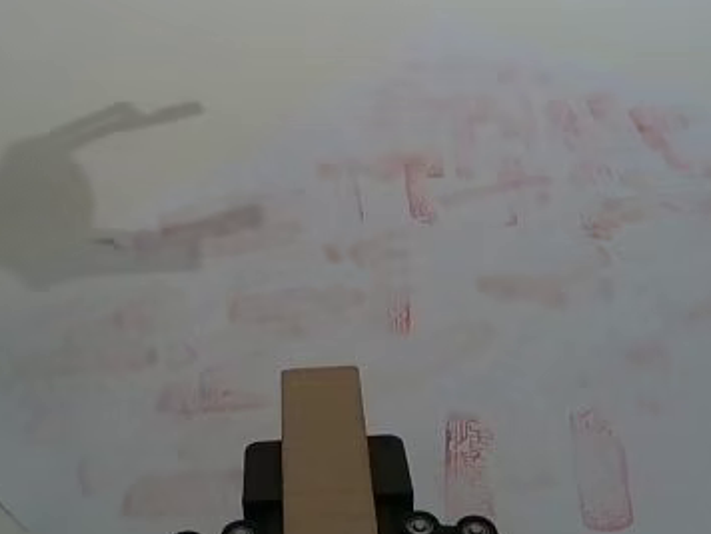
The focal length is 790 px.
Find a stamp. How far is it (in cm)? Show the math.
Position in the image: (328, 481)
Opposite edges: (283, 495), (375, 491)
Size in pixels = √((375 − 283)² + (495 − 491)²) = 92 px
Actual size ≈ 1.7 cm
Depth = focal length × actual size / size in pixels = 790 × 1.7 / 92 = 14.6 cm
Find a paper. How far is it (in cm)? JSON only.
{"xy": [508, 221], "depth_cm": 27.6}
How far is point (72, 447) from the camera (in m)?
0.21
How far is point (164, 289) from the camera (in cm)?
25.3
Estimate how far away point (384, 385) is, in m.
0.22
